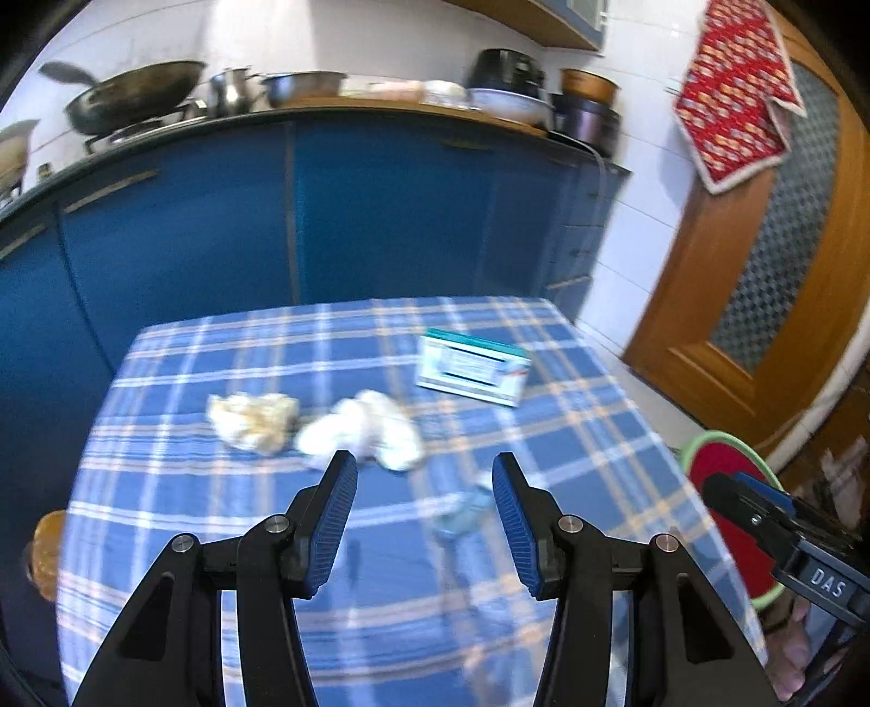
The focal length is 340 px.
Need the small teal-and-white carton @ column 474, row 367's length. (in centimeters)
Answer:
9cm
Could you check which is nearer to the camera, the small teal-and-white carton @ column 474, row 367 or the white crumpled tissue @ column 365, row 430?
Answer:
The white crumpled tissue
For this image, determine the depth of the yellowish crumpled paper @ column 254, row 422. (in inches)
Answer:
8in
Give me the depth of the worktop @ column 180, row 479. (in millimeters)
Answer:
196mm
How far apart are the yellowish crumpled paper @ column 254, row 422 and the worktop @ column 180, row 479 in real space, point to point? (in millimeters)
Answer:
88mm
